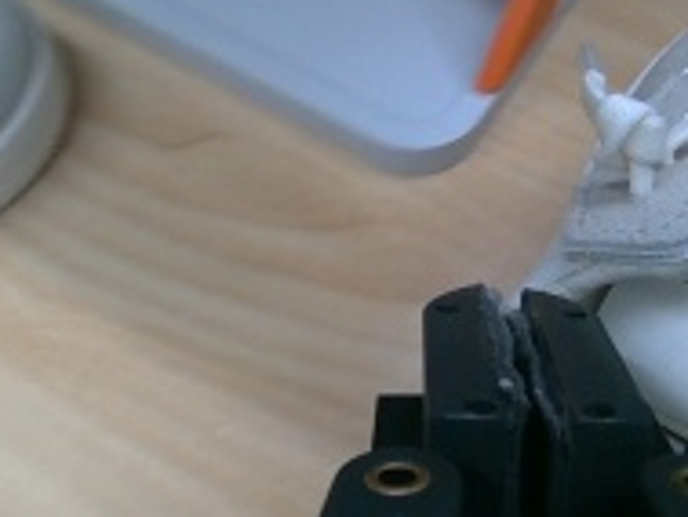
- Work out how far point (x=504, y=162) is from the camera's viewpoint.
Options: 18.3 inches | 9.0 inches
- 9.0 inches
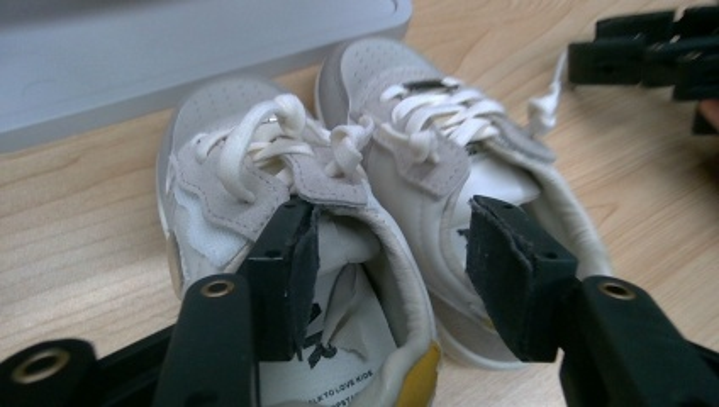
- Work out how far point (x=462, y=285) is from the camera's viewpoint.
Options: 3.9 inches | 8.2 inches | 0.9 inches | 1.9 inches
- 3.9 inches
